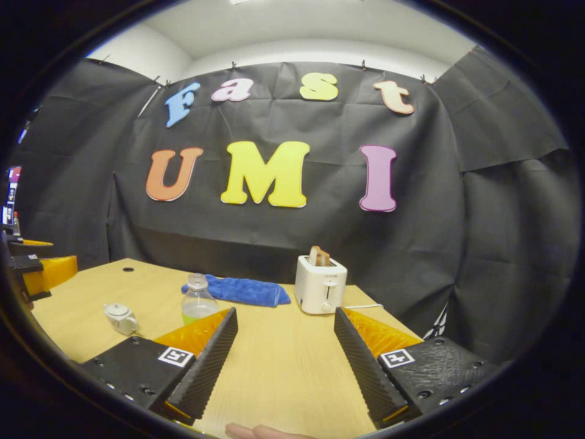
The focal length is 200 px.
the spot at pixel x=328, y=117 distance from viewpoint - 33.4in
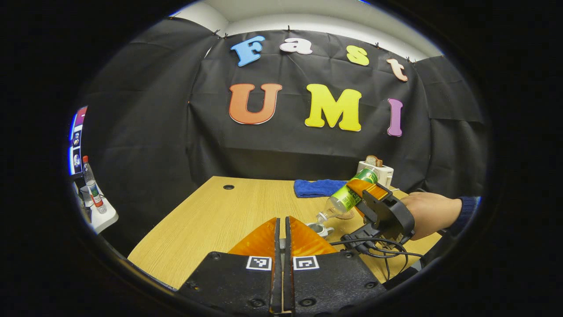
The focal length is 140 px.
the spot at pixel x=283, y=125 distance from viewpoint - 28.4in
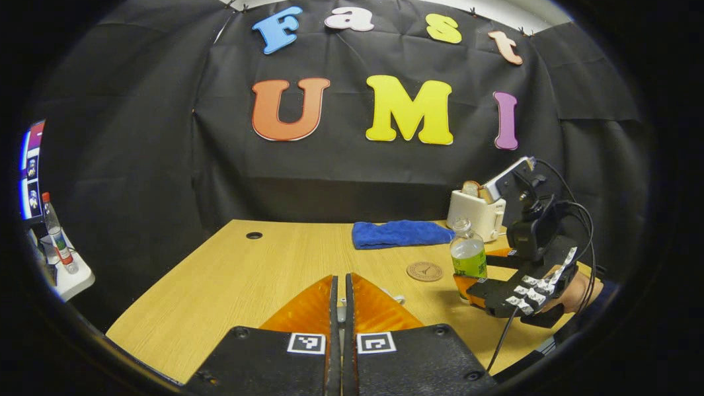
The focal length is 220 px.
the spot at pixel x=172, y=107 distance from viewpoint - 19.6in
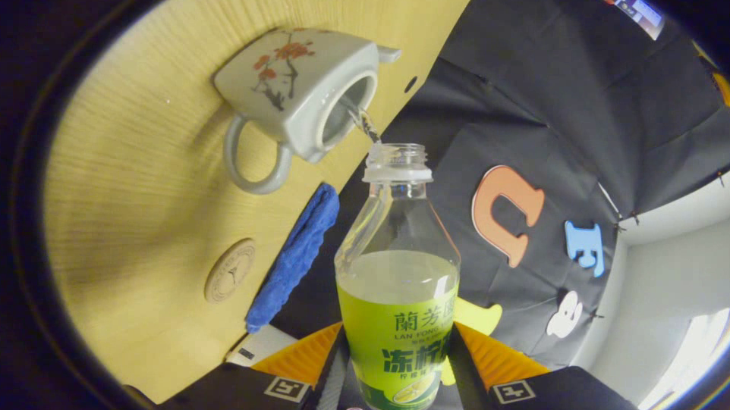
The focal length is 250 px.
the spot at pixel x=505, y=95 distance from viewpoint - 24.7in
